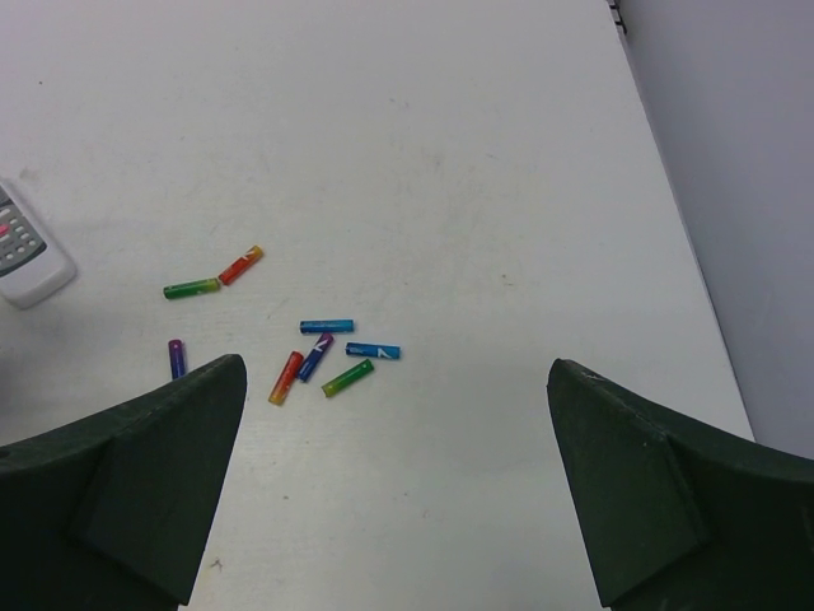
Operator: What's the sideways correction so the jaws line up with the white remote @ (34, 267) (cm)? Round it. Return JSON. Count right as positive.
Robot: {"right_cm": -30}
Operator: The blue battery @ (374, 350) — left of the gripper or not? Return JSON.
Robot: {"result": true}
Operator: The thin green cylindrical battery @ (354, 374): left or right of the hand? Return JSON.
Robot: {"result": "left"}
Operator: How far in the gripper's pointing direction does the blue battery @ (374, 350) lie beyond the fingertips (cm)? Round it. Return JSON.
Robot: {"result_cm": 15}
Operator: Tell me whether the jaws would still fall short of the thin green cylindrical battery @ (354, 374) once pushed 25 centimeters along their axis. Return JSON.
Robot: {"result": false}
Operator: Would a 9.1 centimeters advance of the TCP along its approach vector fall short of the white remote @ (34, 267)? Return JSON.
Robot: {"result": true}
